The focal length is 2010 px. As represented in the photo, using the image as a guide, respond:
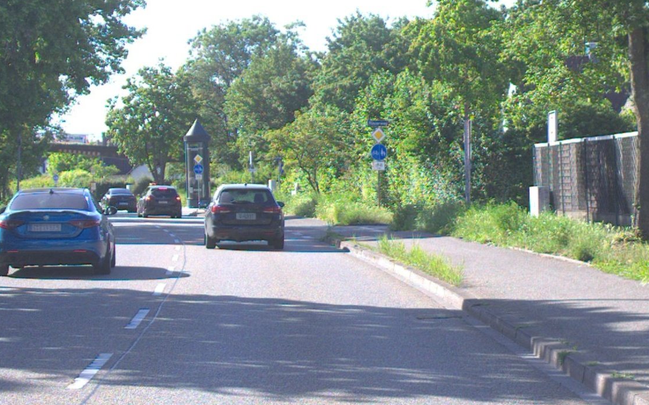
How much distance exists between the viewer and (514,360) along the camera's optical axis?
17.2m

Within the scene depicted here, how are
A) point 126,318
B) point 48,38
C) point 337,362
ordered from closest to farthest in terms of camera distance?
point 337,362, point 126,318, point 48,38

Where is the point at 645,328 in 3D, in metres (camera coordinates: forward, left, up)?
(18.35, -2.94, -1.15)

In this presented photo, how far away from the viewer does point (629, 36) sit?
1298 inches

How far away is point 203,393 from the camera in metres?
14.7

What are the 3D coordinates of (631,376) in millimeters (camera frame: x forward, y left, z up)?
(14413, -2206, -1247)

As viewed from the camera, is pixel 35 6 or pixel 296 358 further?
pixel 35 6

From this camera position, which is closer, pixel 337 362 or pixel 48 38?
pixel 337 362

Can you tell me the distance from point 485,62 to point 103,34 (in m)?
19.1

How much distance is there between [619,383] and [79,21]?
5006 cm

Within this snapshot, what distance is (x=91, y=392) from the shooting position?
47.4ft

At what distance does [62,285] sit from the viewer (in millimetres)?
28906

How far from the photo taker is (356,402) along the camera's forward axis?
1388cm

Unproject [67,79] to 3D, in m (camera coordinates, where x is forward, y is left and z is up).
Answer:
(76.54, 9.81, 4.65)

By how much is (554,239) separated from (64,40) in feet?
91.6

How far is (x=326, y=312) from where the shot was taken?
2330cm

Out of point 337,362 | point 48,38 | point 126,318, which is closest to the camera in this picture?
point 337,362

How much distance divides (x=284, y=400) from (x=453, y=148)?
58.3 m

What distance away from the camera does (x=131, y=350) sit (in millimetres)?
18080

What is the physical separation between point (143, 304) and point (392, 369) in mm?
8663

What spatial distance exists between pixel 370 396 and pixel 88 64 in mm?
51045

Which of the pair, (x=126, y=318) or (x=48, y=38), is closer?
(x=126, y=318)

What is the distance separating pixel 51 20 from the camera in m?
58.1
